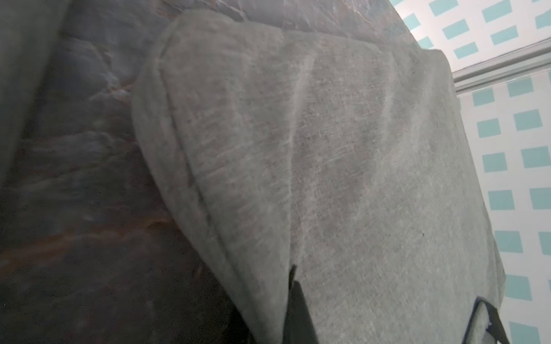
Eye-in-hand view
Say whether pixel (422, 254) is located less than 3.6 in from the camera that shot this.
No.

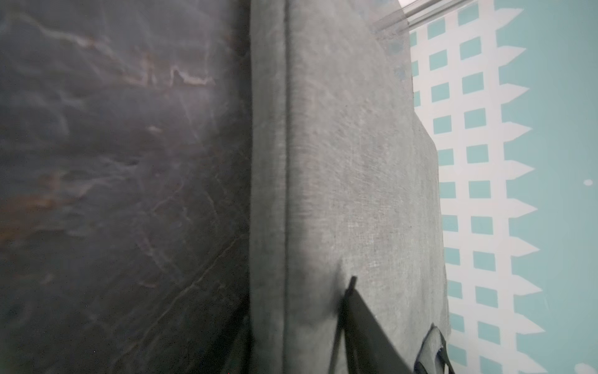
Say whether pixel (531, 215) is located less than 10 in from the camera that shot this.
No.

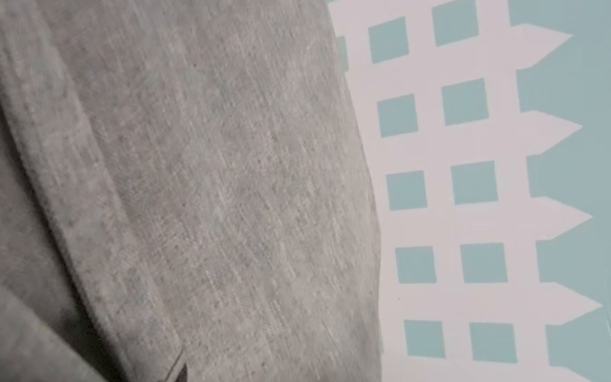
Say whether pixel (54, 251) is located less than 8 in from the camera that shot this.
Yes.

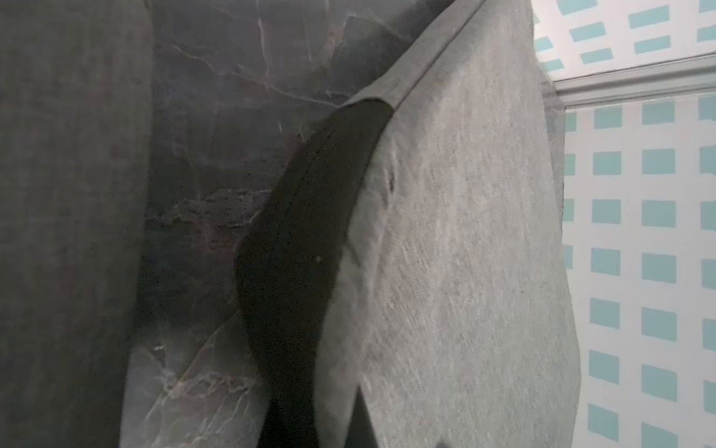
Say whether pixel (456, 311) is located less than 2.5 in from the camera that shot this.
No.

